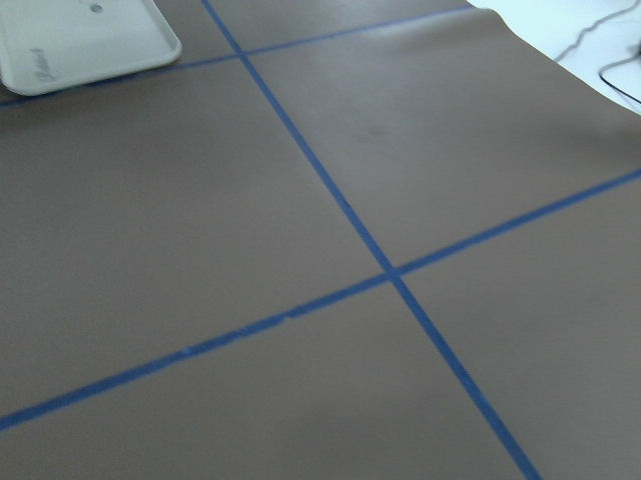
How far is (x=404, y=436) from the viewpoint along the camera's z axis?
325mm

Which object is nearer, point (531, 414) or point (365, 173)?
point (531, 414)

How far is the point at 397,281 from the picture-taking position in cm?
40.7

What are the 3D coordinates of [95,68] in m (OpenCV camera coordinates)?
(-0.294, -0.222, 0.602)

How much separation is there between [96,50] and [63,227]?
32.1 centimetres

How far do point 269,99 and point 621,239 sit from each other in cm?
41.2

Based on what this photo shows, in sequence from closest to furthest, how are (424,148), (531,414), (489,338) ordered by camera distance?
(531,414) → (489,338) → (424,148)

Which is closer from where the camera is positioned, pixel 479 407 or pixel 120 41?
pixel 479 407

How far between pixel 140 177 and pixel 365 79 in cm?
31.1

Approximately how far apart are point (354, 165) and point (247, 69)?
226mm

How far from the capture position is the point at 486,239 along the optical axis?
441mm

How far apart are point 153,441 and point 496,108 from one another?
517mm

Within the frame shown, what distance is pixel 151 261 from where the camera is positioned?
1.350ft

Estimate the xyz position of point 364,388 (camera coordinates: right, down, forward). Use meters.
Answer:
(0.032, 0.112, 0.346)

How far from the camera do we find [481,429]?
329mm

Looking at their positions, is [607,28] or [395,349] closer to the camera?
[395,349]

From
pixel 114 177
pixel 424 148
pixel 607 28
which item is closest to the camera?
pixel 114 177

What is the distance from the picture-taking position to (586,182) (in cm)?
49.4

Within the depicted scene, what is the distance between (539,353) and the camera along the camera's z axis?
0.368m

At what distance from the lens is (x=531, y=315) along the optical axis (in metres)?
0.389

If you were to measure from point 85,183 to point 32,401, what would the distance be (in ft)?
0.735

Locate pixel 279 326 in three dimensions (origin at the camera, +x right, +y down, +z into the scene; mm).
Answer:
(-34, 72, 376)

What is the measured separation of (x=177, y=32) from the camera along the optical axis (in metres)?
0.668
